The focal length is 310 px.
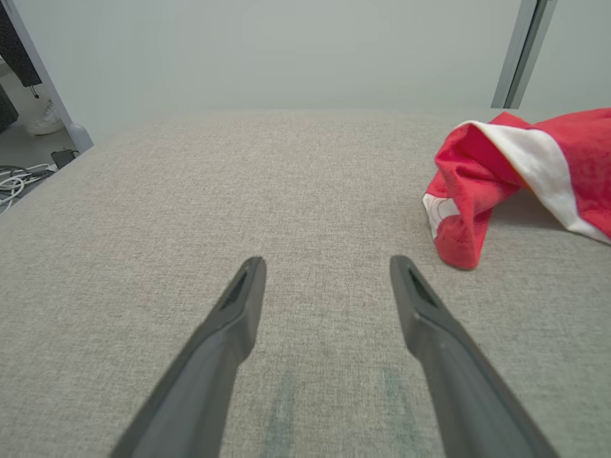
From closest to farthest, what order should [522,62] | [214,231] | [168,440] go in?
[168,440], [214,231], [522,62]

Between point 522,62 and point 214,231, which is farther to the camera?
point 522,62

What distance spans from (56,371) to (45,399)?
1.3cm

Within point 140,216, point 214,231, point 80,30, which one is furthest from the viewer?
point 80,30

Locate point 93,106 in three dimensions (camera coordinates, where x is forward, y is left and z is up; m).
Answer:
(0.766, 0.487, 0.282)

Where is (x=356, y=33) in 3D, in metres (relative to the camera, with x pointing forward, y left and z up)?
(0.601, -0.098, 0.373)

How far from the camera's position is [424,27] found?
1.898ft

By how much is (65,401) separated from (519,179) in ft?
0.856

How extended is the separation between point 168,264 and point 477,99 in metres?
0.703

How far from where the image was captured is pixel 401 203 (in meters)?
0.221

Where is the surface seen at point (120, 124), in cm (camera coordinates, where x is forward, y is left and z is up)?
(78.5, 43.5, 24.7)

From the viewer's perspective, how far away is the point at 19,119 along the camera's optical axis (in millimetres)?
1410

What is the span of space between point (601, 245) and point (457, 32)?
1.856 feet

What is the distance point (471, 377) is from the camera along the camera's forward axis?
60 millimetres

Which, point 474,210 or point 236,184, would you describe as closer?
point 474,210

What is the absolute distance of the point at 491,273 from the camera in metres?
0.169

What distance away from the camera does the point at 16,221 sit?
0.268m

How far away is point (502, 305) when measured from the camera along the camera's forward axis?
155 millimetres

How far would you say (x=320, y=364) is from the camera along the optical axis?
14.5 centimetres

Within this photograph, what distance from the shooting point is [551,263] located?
0.169 metres

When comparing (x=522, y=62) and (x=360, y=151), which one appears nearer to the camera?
(x=360, y=151)

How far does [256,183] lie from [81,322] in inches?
5.75

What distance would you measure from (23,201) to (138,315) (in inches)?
8.45
